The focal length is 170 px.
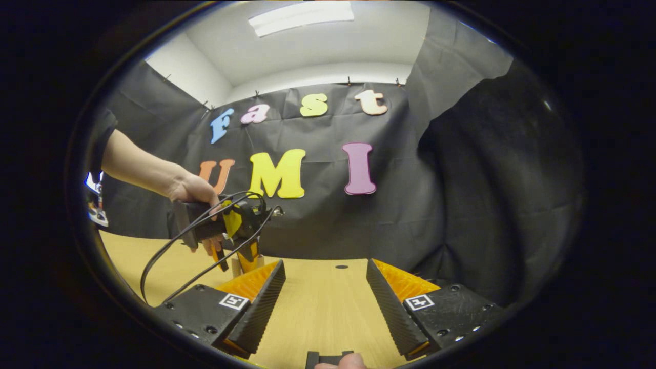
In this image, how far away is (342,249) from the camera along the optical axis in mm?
768

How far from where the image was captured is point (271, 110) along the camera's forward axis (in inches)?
42.61

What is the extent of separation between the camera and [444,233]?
2.002 feet

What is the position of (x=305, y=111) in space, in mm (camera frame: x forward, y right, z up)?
(1028, -171, 620)

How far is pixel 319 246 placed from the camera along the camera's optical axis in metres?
0.783

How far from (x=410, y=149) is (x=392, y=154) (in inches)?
4.38

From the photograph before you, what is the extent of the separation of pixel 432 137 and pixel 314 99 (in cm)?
86.8

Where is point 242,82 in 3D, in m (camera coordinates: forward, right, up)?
(1.938, -1.537, 2.119)

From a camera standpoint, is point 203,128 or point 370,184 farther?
point 203,128

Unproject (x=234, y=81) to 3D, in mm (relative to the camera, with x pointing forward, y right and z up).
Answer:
(1848, -1667, 2133)

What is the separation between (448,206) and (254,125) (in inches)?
53.56

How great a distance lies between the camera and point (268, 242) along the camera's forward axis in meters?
0.801

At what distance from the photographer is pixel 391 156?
828 millimetres

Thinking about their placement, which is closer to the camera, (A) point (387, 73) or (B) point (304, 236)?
(B) point (304, 236)

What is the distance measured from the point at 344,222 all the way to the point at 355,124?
655mm

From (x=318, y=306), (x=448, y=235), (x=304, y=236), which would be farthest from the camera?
(x=304, y=236)

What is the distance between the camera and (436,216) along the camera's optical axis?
0.652 metres

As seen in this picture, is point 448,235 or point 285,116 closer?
point 448,235

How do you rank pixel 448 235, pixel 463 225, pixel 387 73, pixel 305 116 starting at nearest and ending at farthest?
1. pixel 463 225
2. pixel 448 235
3. pixel 305 116
4. pixel 387 73

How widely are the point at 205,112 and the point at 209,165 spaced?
942 mm

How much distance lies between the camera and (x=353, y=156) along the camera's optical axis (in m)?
0.859

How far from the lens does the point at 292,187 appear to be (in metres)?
0.881

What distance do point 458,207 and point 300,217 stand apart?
2.508 ft
